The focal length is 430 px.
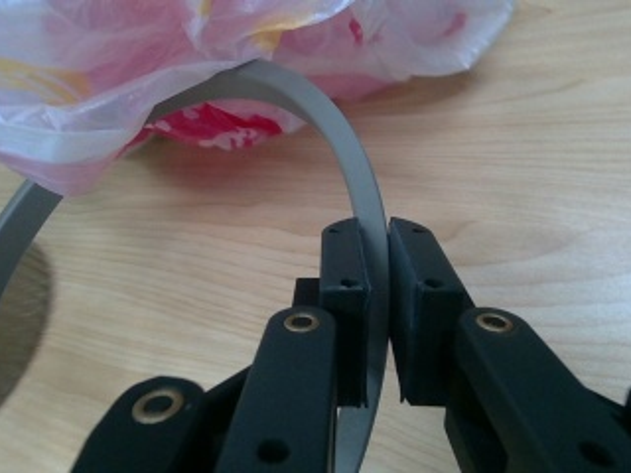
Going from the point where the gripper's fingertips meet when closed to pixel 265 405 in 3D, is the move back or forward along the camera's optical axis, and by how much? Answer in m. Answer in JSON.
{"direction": "back", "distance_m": 0.057}

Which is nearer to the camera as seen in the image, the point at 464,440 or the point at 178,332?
the point at 464,440

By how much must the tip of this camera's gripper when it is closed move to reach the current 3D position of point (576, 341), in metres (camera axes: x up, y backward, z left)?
(-0.039, -0.068, -0.100)

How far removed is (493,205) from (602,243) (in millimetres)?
52

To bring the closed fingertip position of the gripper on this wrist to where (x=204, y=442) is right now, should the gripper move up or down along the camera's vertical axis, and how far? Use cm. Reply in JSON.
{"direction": "down", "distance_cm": 2.2}

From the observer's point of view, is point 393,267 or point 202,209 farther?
point 202,209

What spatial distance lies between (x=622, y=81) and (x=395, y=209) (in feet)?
0.467

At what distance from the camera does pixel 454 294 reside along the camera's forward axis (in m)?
0.075

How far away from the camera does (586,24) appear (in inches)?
9.99

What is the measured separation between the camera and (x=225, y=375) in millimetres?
234

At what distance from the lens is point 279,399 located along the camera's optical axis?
56 millimetres

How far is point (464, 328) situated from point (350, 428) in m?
0.039

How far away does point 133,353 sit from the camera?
264 mm

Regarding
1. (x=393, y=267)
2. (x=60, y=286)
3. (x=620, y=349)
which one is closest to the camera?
(x=393, y=267)

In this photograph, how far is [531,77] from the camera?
0.251m

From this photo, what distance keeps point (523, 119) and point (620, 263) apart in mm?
97

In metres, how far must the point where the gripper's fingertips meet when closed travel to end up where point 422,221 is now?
0.130

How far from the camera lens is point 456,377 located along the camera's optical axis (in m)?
0.074

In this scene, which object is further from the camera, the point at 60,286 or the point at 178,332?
the point at 60,286

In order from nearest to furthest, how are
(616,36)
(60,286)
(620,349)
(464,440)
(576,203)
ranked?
(464,440) → (620,349) → (576,203) → (616,36) → (60,286)

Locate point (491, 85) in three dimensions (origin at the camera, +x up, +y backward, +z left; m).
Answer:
(0.093, -0.258, -0.108)

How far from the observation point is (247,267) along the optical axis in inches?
10.36

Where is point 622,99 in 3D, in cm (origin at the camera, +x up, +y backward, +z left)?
(7.4, -22.3, -16.5)

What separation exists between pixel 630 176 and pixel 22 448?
14.54 inches

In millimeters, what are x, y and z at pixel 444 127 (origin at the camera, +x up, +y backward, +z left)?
(66, -257, -78)

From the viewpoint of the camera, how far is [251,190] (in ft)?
0.956

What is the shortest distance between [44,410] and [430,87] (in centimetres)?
31.8
